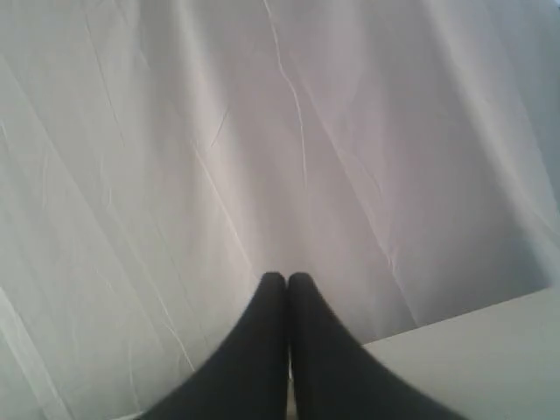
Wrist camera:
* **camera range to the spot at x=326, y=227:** 80.0 centimeters.
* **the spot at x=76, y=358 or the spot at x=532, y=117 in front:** The spot at x=532, y=117.
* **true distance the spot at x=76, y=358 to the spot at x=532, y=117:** 102.5 centimeters.
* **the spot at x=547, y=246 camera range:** 74.5 centimeters.
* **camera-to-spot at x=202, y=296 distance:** 89.0 centimeters.
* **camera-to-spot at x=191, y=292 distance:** 89.3 centimeters.
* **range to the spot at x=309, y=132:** 78.0 centimeters.
